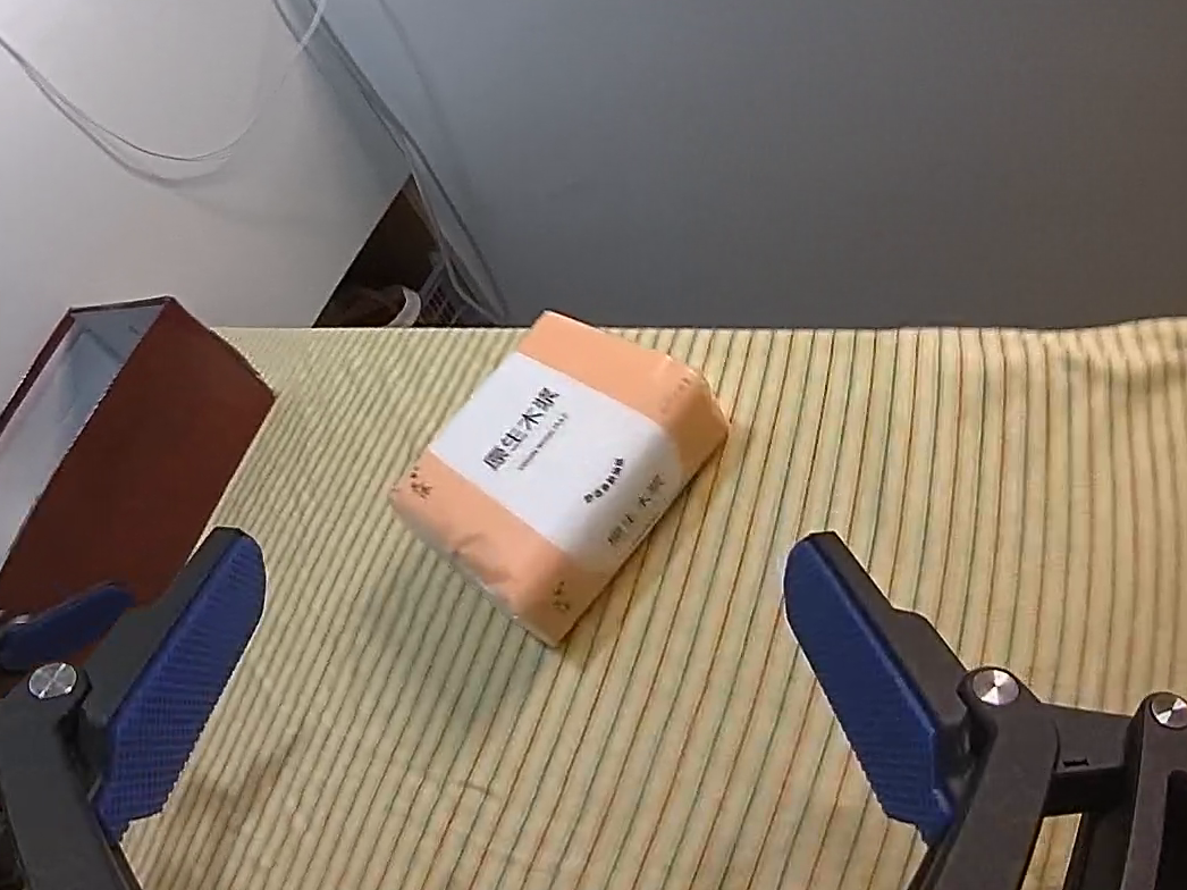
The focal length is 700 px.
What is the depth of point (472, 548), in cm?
24.0
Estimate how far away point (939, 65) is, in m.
0.478
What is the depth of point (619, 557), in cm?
24.4
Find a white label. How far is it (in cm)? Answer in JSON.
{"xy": [553, 447], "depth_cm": 25.2}
